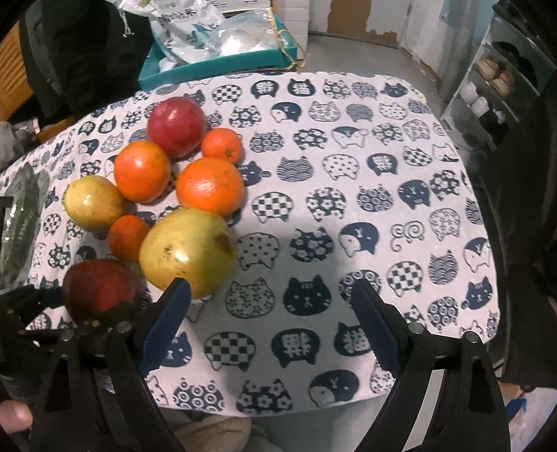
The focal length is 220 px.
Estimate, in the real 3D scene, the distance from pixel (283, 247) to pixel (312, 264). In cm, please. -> 3.1 centimetres
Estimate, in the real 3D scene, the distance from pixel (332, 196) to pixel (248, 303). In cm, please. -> 13.3 centimetres
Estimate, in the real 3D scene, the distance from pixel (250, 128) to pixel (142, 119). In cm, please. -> 16.8 centimetres
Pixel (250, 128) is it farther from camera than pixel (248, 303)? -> yes
